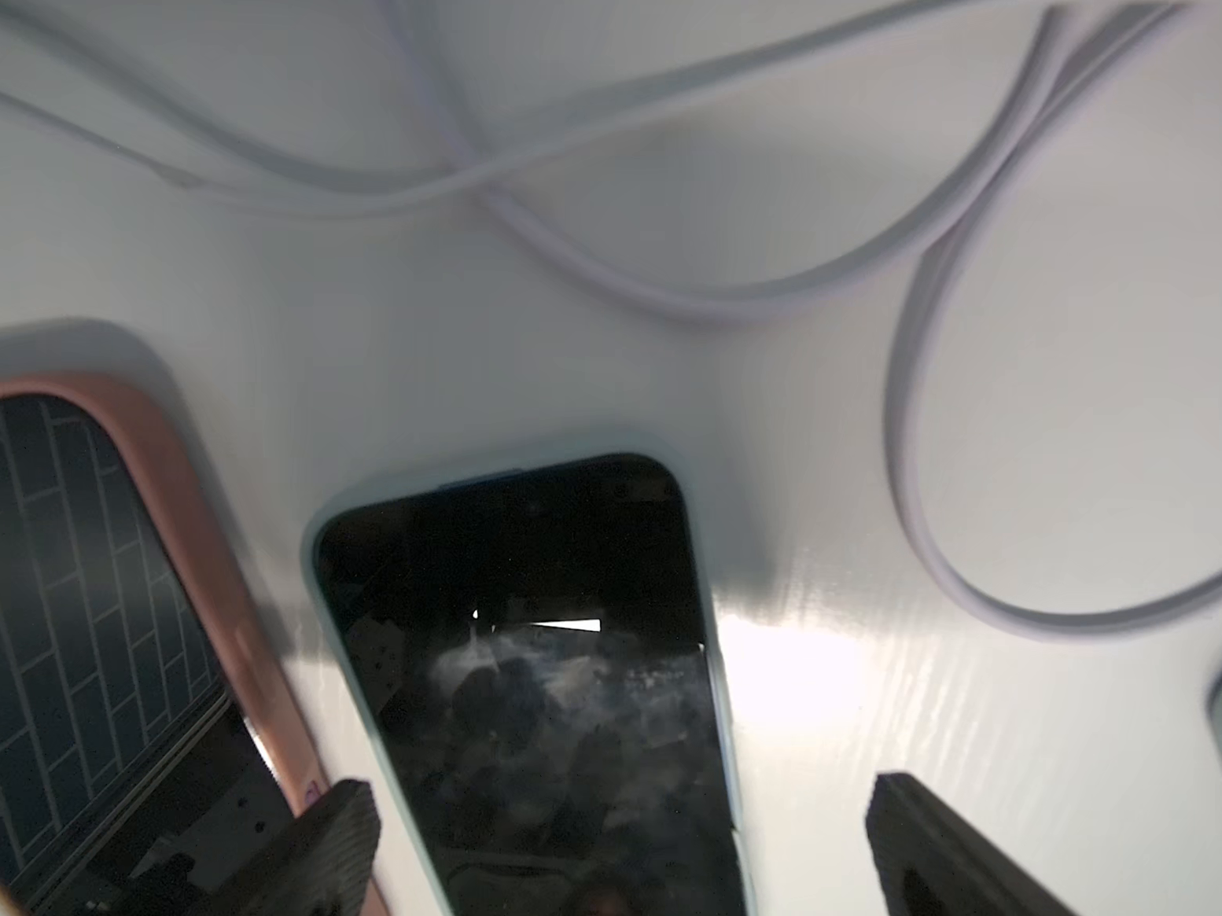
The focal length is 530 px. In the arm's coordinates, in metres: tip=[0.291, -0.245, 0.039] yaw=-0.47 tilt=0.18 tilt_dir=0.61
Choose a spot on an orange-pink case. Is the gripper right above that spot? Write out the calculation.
Orange-pink case: at (49, 632)
Going straight down, the gripper lands at: (623, 705)
Offset right in the image: about -0.103 m
Offset up in the image: about 0.023 m
Image right, in the arm's axes = (cos(yaw), sin(yaw)) = (cos(-0.47), sin(-0.47)) = (0.892, -0.453)
Image up, in the arm's axes = (-sin(yaw), cos(yaw)) = (0.453, 0.892)
Move = offset right * image right + offset up * image up = -0.103 * (0.892, -0.453) + 0.023 * (0.453, 0.892) = (-0.081, 0.067) m
Goal = tip + move = (0.291, -0.245) + (-0.081, 0.067) = (0.210, -0.178) m
Distance to move = sqrt((-0.081)^2 + 0.067^2) = 0.105 m
Lined up (within 0.02 m)? 0.105 >= 0.02, so no
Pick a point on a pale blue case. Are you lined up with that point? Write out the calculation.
Pale blue case: at (523, 673)
Going straight down, the gripper lands at: (623, 705)
Offset right in the image: about -0.020 m
Offset up in the image: about 0.008 m
Image right, in the arm's axes = (cos(yaw), sin(yaw)) = (cos(-0.47), sin(-0.47)) = (0.892, -0.453)
Image up, in the arm's axes = (-sin(yaw), cos(yaw)) = (0.453, 0.892)
Move = offset right * image right + offset up * image up = -0.020 * (0.892, -0.453) + 0.008 * (0.453, 0.892) = (-0.014, 0.016) m
Goal = tip + move = (0.291, -0.245) + (-0.014, 0.016) = (0.277, -0.229) m
Distance to move = sqrt((-0.014)^2 + 0.016^2) = 0.021 m
Lined up (within 0.02 m)? 0.021 >= 0.02, so no
